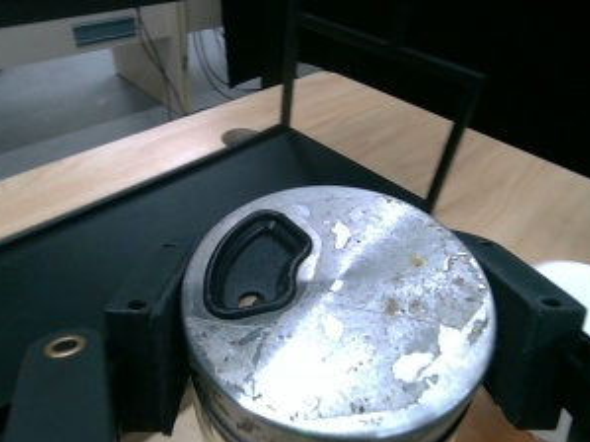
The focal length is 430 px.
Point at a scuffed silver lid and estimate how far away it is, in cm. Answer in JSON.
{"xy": [340, 296], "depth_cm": 7.8}
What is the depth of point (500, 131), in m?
0.874
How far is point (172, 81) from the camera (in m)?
1.827
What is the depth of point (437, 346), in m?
0.070
